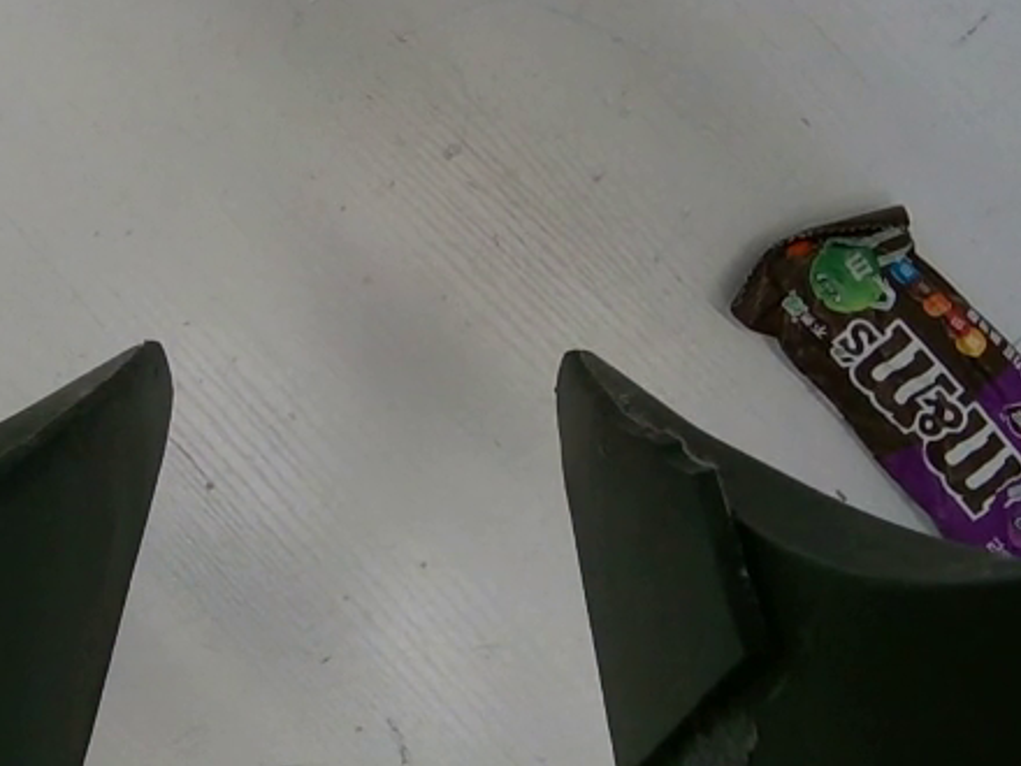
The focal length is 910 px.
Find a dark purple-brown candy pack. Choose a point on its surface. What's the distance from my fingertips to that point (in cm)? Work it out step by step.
Where the fingertips would meet: at (361, 370), depth ≈ 14.9 cm
Dark purple-brown candy pack: at (938, 388), depth ≈ 27.0 cm
Ahead = object depth - fingertip depth = 27.0 - 14.9 = 12.1 cm
Right of the fingertips ≈ 16.8 cm
Down from the fingertips ≈ 1.9 cm
Distance = √(ahead² + right² + down²) = √(12.1² + 16.8² + 1.9²) = 20.8 cm
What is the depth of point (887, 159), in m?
0.287
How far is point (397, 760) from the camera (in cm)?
28.8
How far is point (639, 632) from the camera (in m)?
0.102
